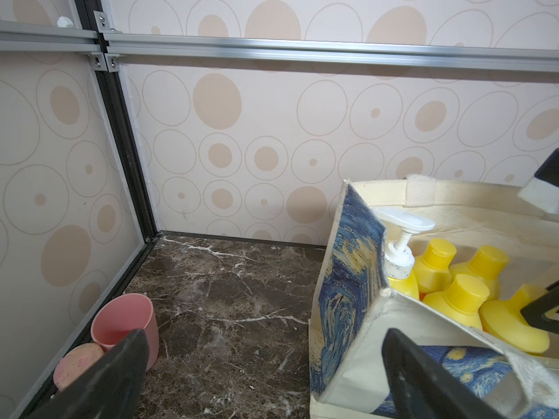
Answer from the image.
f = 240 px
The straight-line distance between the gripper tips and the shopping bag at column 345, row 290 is 0.21 metres.
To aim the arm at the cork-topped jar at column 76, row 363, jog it 0.22 metres to the left and 0.19 metres down.
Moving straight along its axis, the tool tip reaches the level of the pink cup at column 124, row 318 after 0.19 metres.
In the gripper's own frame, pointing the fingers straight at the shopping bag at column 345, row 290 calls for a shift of 0.10 metres to the right and 0.12 metres down.
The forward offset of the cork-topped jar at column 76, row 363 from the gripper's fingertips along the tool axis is 0.11 metres.
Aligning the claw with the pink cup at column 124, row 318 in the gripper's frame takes 0.22 metres to the left and 0.22 metres down.
